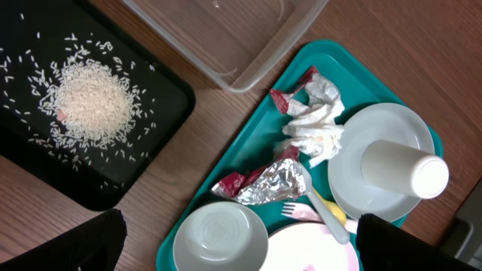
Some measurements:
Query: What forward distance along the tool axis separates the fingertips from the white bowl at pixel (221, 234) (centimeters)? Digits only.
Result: 18.1
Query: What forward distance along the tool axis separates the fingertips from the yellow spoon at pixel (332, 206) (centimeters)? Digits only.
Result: 20.8
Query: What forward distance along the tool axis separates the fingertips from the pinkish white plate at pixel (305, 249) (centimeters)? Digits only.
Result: 18.6
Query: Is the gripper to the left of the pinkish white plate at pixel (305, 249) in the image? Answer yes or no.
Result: Yes.
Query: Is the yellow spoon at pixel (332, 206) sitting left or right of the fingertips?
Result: right
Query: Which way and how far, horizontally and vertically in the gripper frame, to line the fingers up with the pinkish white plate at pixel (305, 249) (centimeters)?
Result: right 9.7 / down 24.5
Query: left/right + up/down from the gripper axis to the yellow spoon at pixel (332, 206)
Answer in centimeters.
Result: right 13.4 / down 18.0
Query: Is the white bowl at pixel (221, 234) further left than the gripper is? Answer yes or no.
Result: Yes.
